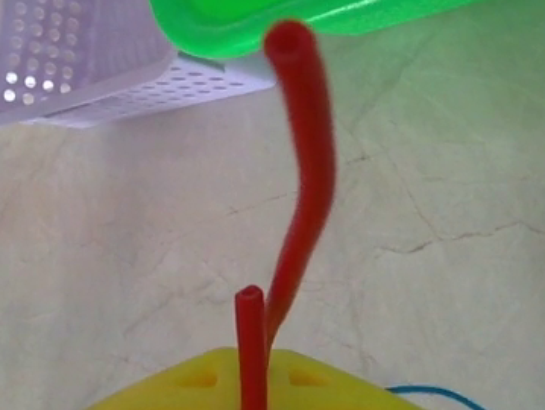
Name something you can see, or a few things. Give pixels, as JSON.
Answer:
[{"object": "red cable", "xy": [301, 155]}]

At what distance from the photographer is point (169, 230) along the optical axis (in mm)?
406

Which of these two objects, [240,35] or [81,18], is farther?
[81,18]

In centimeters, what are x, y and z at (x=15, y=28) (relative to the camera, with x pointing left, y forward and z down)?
(20.9, 46.7, -14.4)

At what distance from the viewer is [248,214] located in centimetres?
35.3

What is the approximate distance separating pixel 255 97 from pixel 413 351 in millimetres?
171

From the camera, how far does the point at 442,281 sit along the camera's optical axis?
0.865 ft

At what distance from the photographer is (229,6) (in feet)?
0.893

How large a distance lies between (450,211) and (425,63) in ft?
0.232

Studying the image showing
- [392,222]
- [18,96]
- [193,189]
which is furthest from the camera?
[18,96]

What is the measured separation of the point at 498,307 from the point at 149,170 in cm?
26.6

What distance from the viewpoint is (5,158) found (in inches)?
24.84

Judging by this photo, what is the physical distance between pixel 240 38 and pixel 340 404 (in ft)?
0.569

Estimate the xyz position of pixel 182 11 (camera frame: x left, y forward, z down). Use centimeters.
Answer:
(4.0, 26.0, -8.7)

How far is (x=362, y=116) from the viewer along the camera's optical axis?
30.1cm

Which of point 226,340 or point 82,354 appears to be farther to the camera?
point 82,354

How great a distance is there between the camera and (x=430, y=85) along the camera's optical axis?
27.5cm

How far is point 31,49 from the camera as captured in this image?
474mm
